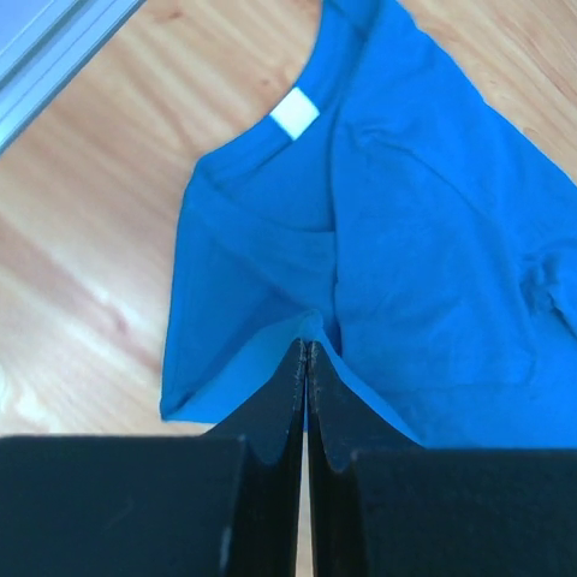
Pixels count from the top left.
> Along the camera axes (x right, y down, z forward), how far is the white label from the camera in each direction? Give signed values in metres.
[-0.010, -0.119, 0.312]
